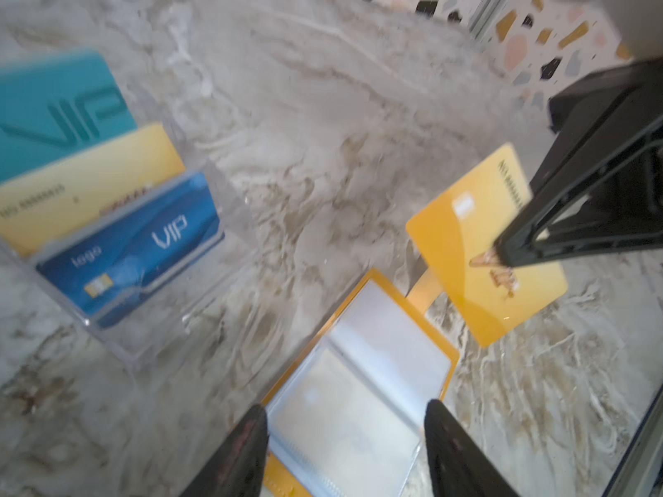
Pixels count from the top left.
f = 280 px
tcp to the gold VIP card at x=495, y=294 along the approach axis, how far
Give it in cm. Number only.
5.6
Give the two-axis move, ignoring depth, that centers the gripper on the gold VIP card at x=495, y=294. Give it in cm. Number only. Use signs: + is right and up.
7.6, 1.1
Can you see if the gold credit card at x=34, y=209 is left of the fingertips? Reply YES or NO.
YES
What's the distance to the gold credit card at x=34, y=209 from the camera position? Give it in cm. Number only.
13.0
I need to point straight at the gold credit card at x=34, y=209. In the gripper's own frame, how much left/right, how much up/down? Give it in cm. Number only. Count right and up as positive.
-14.2, 5.0
